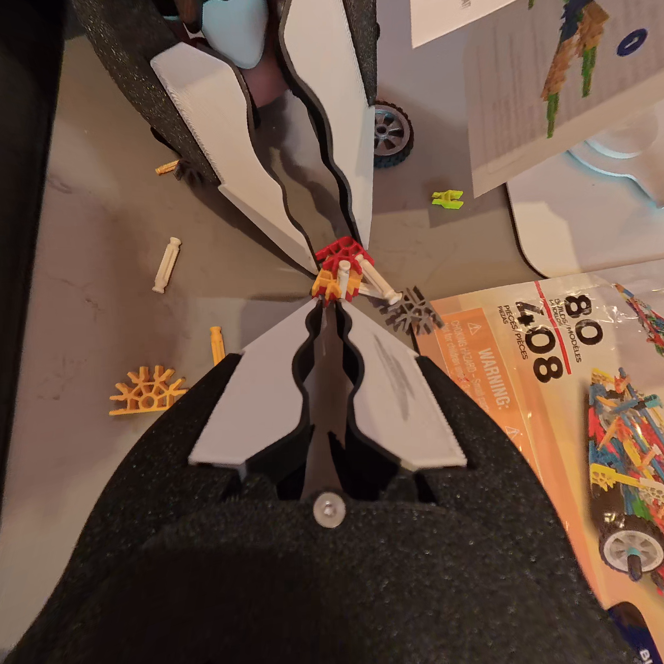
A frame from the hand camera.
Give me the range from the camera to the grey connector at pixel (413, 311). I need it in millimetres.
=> 164 millimetres
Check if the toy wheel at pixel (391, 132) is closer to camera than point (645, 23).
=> nope
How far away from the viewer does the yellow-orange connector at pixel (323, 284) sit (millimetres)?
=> 153 millimetres
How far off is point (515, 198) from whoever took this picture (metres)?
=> 0.187 metres
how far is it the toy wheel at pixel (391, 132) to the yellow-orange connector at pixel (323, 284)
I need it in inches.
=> 4.9 inches
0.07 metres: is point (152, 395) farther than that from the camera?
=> yep
